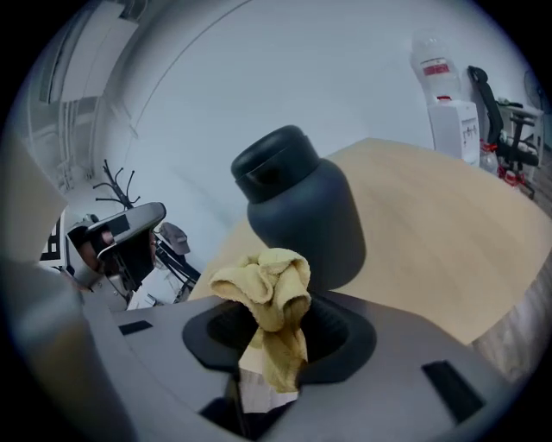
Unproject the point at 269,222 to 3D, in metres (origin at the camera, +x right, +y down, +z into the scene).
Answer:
(-0.007, 0.000, 0.126)

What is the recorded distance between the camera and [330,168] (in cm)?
12.0

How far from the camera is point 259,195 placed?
0.414 ft

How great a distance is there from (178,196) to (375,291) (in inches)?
69.26

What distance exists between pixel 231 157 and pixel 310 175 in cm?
107.2

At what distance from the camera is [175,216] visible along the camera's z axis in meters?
1.483

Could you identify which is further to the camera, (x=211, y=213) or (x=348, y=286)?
(x=211, y=213)

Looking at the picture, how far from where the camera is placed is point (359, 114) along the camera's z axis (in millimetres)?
661

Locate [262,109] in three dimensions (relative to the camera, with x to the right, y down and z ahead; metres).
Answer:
(-0.101, -0.786, 0.750)

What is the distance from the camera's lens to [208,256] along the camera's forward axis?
1856 millimetres

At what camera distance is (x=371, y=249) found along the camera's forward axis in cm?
19.9

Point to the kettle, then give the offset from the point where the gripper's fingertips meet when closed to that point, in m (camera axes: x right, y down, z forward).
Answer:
(302, 216), offset (0.029, -0.058, 0.009)

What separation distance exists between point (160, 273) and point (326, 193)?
10.124 feet

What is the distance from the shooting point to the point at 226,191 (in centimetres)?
117.0

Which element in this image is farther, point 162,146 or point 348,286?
point 162,146

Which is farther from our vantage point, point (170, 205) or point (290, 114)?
point (170, 205)

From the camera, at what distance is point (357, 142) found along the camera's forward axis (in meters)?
0.766

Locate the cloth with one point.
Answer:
(269,292)

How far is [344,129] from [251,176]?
99.4 centimetres
